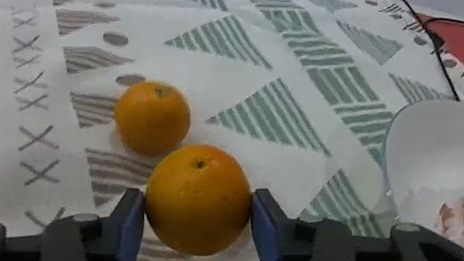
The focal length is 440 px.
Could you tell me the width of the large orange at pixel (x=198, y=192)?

1.3 inches

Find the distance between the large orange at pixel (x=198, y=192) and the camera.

5.2 inches

